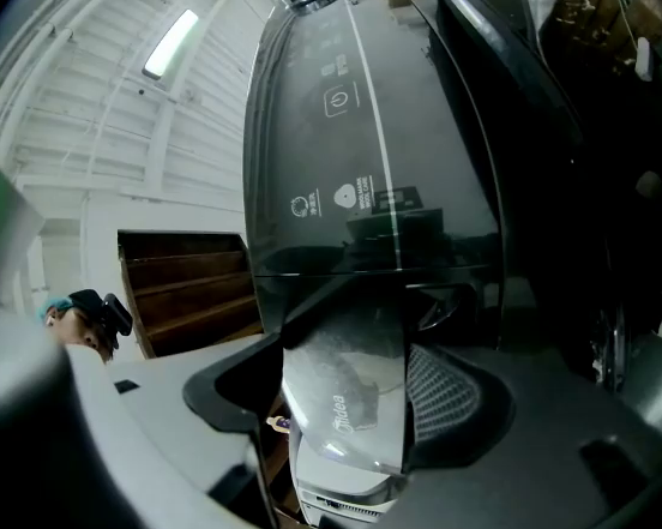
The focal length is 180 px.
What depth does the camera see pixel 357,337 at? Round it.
8 cm
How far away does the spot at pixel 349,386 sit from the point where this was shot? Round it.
9 cm
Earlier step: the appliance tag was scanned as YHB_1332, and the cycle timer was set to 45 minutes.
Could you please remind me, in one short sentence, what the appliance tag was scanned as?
The appliance tag was scanned as YHB_1332.
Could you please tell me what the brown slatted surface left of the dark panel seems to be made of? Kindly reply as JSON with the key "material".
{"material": "wood"}
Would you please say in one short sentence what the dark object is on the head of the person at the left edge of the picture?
It looks like a headset.
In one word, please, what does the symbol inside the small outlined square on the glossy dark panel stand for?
Power
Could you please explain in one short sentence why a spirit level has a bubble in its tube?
The bubble settles in the centre of the tube when the surface is level.
